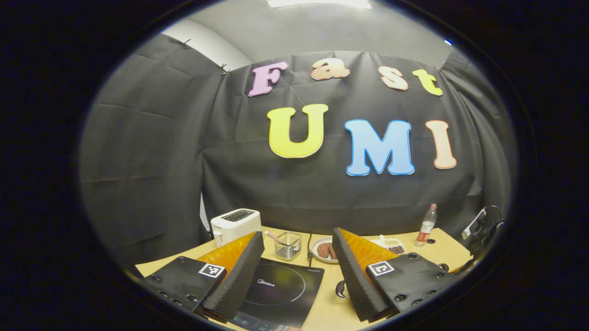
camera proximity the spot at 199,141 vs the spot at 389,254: spot at 389,254
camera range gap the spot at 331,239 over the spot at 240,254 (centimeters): 50.2
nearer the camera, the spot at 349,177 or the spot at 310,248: spot at 310,248
